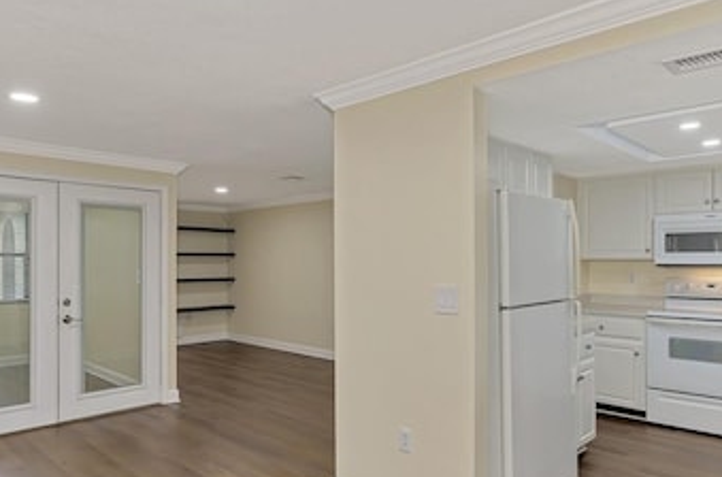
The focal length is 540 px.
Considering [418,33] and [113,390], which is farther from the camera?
[113,390]

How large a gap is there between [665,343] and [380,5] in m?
3.97

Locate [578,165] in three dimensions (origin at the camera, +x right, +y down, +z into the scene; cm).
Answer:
(185, -62, 486)

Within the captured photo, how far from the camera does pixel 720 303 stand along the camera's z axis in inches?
193

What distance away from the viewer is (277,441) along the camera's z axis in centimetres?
416

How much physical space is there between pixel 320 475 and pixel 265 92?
2.45 metres

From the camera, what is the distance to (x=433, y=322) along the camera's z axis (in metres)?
2.76

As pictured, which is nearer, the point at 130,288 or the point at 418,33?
the point at 418,33

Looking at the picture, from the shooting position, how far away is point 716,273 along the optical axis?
5.04 m

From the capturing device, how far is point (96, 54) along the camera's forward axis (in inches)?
97.2

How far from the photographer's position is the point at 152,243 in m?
5.03

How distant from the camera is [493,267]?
2790mm

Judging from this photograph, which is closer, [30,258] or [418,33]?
[418,33]

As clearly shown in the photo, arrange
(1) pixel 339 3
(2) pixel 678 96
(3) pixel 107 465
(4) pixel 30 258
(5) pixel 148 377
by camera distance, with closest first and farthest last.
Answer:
1. (1) pixel 339 3
2. (2) pixel 678 96
3. (3) pixel 107 465
4. (4) pixel 30 258
5. (5) pixel 148 377

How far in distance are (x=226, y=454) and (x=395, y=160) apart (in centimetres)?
248

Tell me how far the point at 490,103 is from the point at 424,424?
1.70 m

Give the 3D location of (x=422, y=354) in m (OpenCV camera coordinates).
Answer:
(0.30, 0.61, 2.80)

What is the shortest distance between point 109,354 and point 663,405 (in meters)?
4.82

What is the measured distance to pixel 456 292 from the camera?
2.67m

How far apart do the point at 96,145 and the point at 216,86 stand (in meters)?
2.00

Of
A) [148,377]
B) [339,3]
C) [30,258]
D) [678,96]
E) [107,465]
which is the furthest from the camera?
[148,377]

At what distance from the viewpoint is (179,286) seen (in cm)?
855

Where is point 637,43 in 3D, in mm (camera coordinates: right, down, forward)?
(1040, -736, 2172)
